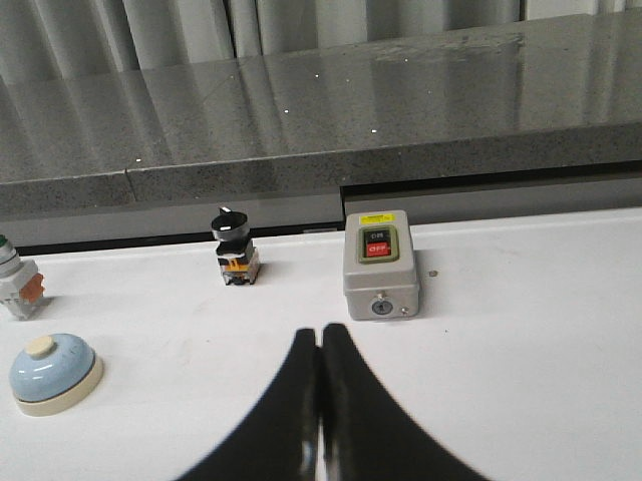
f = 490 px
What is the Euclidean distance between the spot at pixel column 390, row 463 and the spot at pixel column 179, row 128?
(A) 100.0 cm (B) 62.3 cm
(B)
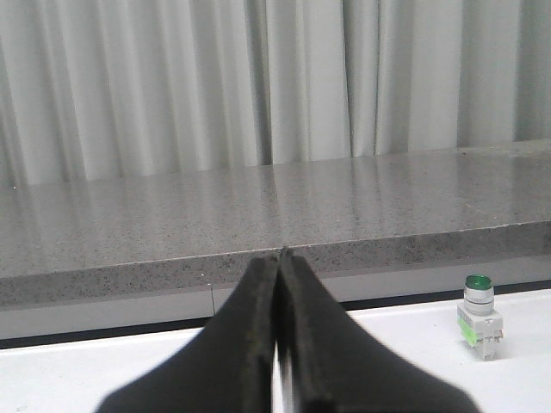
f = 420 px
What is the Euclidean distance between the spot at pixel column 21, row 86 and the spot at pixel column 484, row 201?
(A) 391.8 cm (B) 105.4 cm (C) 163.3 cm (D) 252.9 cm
(B)
